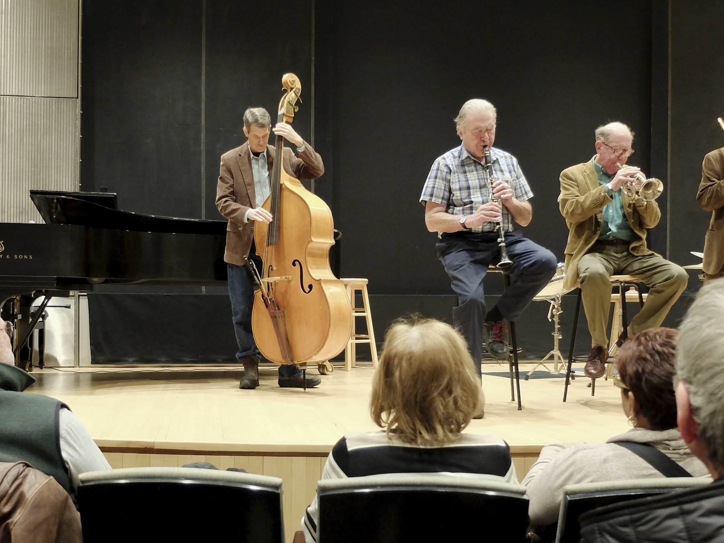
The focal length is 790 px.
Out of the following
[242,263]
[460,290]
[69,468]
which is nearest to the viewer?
[69,468]

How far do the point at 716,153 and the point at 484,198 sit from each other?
166 centimetres

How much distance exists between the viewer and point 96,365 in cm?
650

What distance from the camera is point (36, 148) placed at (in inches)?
263

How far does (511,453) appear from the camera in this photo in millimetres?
2866

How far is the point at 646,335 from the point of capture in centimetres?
173

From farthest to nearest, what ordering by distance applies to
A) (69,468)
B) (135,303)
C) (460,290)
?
(135,303)
(460,290)
(69,468)

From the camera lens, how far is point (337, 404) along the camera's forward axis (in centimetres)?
403

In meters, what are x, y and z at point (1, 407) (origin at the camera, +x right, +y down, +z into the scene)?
(-0.71, 0.27, 1.53)

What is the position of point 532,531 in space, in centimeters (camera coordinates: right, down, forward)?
(37, 57, 174)

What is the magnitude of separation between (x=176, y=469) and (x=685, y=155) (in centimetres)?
711

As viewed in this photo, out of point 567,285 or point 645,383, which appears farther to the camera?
point 567,285

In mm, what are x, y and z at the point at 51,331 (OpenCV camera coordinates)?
(-2530, 490, 6351)

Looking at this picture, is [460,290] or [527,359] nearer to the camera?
[460,290]

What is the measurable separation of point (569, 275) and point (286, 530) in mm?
2264

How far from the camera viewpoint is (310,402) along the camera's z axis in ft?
13.3

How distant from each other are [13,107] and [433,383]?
19.9ft

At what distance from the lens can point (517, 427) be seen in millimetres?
3299

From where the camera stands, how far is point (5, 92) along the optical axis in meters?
6.64

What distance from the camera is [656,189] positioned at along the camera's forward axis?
4.19 meters

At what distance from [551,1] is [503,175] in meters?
4.24

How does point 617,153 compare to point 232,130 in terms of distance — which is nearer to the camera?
point 617,153

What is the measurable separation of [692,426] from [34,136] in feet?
21.9
